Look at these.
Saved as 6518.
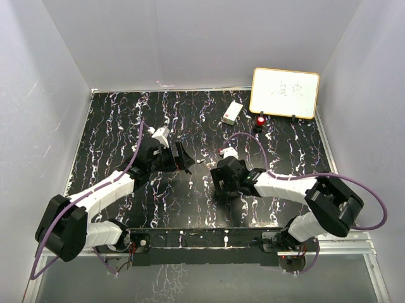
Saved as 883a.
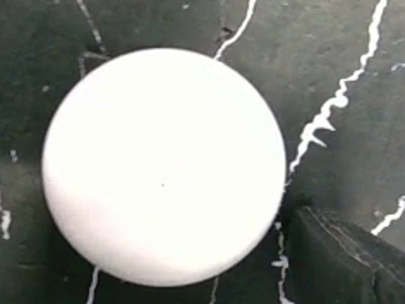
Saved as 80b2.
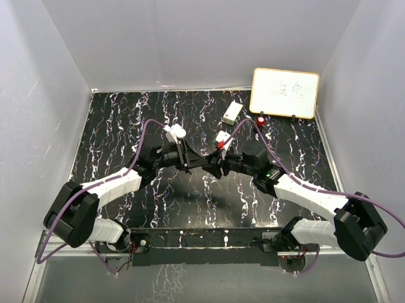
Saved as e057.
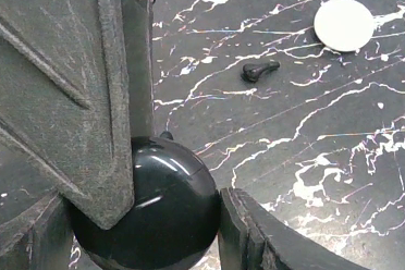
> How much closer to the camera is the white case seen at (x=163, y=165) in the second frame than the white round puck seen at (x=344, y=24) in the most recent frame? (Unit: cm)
23 cm.
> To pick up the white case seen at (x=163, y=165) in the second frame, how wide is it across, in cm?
5 cm.
